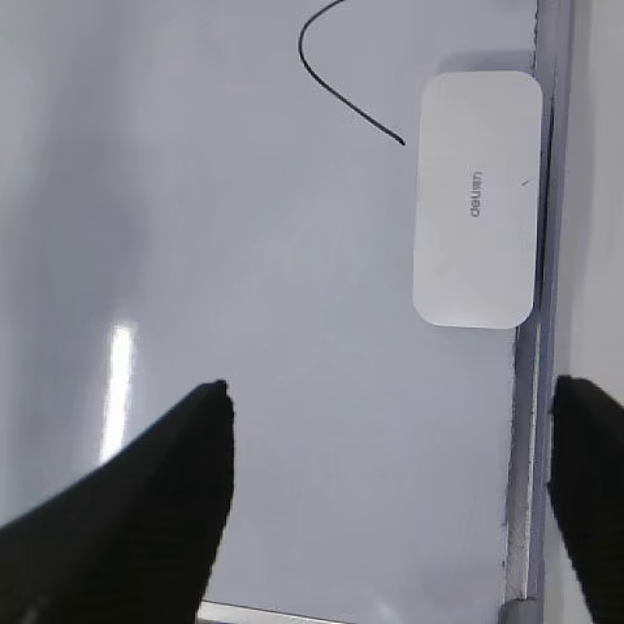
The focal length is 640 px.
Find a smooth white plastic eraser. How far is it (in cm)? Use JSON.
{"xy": [475, 252], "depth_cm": 34.3}
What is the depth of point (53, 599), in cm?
6.1
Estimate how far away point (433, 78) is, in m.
0.371
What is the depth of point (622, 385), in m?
0.356
